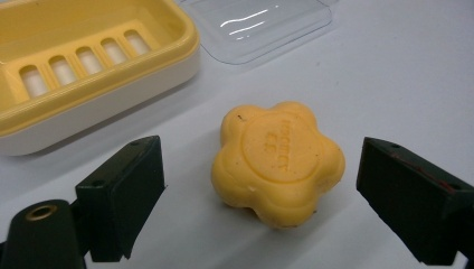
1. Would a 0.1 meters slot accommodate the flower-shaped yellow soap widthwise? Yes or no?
Yes.
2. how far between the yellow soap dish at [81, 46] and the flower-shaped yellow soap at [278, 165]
About 0.162 meters.
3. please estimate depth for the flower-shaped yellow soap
About 0.106 meters.
